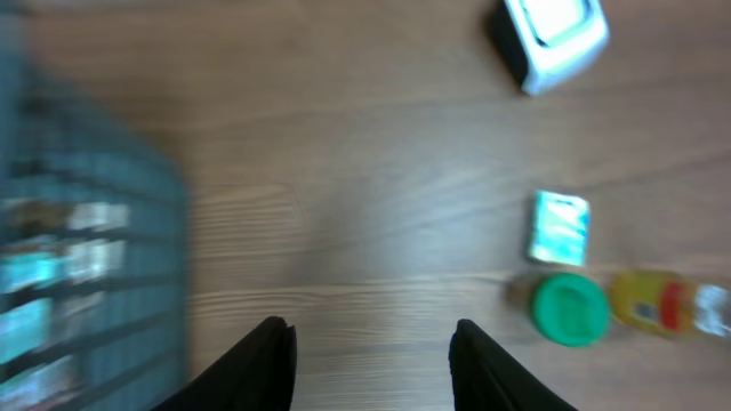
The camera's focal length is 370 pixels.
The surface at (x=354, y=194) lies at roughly 44 centimeters from the camera.
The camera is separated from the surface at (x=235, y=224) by 44 centimeters.
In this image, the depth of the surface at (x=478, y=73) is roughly 45 centimeters.
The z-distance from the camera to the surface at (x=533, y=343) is 41 centimeters.
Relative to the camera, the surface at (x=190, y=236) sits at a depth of 44 centimeters.
